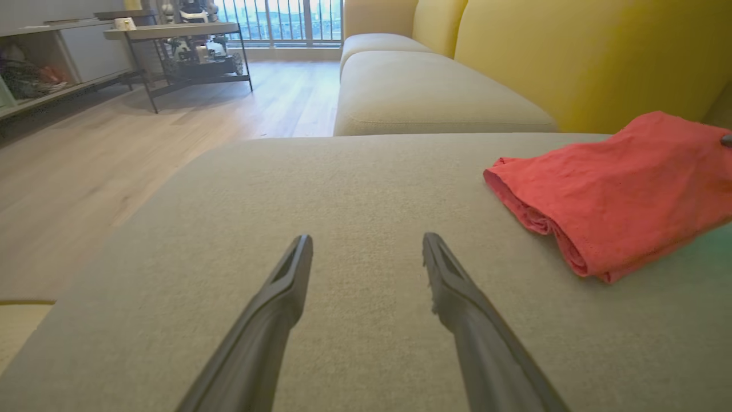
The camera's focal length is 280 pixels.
Which one is closer up, the point at (101,293) or the point at (312,59)?
Answer: the point at (101,293)
Find the depth of the point at (276,52). (in centimetres)
Answer: approximately 343.3 centimetres
The point at (510,260) is how far from the camera? (in centimetres)
Answer: approximately 23.5 centimetres
Tell me the distance from the viewpoint to the point at (628,33). (in centimetres)
Answer: approximately 54.7 centimetres
